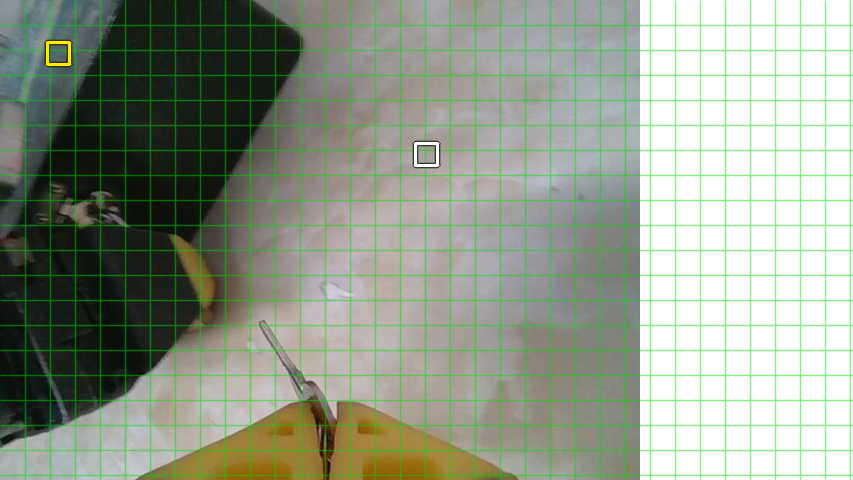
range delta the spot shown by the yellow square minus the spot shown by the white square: 5 cm
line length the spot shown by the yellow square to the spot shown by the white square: 18 cm
